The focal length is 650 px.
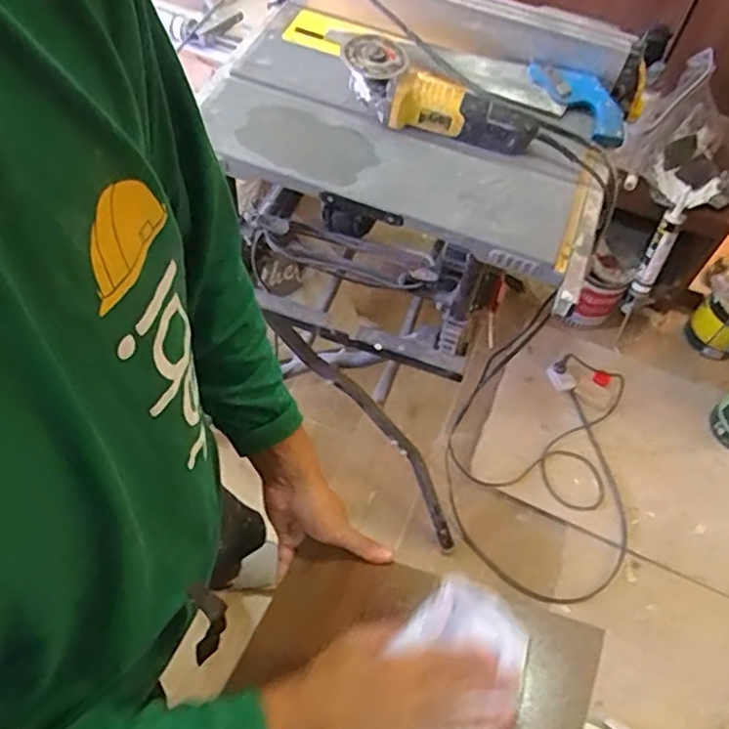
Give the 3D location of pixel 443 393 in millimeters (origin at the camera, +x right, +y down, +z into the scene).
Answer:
(201, 74, 1653)

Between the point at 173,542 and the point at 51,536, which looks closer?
the point at 51,536

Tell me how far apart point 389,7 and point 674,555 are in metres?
1.303

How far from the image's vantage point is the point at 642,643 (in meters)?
1.413

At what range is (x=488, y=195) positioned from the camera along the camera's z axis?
91.3 centimetres

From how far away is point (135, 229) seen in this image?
1.045ft

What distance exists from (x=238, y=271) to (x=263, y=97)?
53.0 cm

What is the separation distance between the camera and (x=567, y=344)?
1.791 m

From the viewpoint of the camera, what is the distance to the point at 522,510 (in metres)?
1.557

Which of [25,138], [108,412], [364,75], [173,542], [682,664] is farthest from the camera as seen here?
[682,664]

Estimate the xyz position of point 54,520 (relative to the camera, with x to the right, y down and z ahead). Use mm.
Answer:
(-150, 75, 312)

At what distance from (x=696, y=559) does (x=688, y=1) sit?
4.070 ft

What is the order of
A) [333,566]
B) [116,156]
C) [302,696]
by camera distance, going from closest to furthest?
[116,156] → [302,696] → [333,566]

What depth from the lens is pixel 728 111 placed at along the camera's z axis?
1.599 meters

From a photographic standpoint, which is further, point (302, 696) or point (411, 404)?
point (411, 404)

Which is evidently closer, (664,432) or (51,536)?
(51,536)

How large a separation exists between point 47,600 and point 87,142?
22.6cm

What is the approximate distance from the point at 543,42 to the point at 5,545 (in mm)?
1002

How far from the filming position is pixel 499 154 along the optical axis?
92.0 cm

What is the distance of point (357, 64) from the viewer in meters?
0.864

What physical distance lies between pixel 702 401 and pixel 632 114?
970 millimetres

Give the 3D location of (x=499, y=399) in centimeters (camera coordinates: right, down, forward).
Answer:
(34.5, 8.8, 165.0)

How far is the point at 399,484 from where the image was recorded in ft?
5.252
